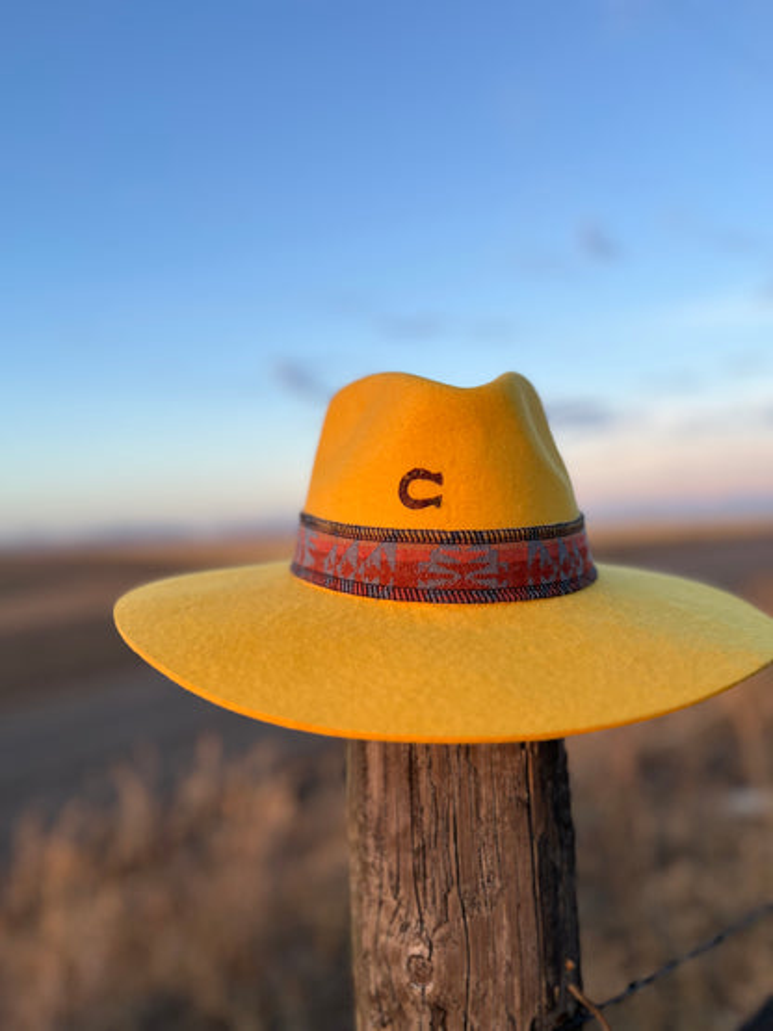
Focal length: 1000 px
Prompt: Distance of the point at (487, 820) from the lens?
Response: About 58.0cm.

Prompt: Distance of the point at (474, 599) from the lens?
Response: About 56.8cm.

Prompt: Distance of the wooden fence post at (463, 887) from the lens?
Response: About 57.8cm.

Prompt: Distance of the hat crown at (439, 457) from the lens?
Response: About 58.6cm.

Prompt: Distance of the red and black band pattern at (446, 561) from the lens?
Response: About 56.5cm.

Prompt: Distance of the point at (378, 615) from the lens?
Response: About 56.8cm.

